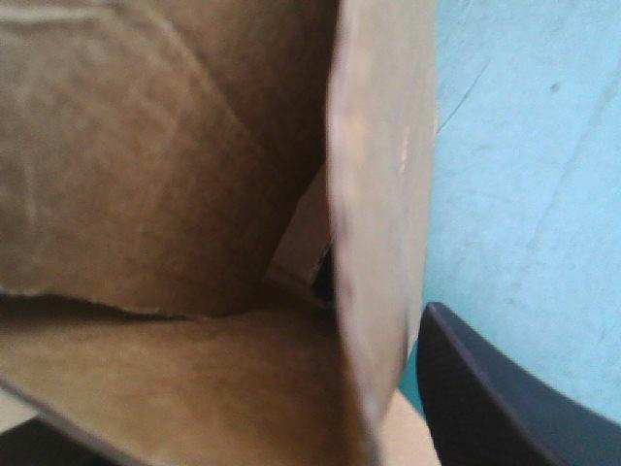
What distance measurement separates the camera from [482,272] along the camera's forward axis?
0.207m

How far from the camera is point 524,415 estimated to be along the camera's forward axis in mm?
72

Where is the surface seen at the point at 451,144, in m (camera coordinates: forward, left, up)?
(0.220, -0.065, 0.030)

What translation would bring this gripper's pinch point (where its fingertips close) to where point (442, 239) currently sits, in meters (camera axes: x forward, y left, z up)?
(0.091, -0.058, 0.019)

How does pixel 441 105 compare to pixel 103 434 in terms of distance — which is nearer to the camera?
pixel 103 434

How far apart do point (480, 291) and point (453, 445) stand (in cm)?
11.9

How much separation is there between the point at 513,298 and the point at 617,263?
1.68 inches

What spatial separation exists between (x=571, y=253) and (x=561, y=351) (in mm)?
40

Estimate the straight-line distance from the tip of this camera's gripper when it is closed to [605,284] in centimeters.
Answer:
14.0

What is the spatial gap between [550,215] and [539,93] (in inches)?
2.15

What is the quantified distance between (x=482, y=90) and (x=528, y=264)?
80mm

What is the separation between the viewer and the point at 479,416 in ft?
0.270

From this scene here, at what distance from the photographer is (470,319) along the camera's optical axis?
205mm

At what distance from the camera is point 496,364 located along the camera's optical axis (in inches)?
3.49

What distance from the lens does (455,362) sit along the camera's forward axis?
3.70 inches

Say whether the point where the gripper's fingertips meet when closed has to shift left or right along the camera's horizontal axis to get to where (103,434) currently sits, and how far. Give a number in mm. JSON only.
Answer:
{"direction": "left", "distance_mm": 29}

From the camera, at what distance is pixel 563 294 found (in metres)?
0.199

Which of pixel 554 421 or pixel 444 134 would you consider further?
pixel 444 134

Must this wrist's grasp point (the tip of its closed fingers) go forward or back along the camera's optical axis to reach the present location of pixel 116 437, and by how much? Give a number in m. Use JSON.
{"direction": "back", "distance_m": 0.056}

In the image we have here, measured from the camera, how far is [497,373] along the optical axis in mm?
86

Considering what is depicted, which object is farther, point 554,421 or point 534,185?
point 534,185

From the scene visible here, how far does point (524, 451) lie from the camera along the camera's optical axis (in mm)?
65

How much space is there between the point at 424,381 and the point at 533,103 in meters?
0.152

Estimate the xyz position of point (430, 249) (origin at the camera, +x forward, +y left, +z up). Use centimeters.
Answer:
(21.3, -5.4, -1.8)

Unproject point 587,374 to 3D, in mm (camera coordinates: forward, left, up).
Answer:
(192, -110, -65)
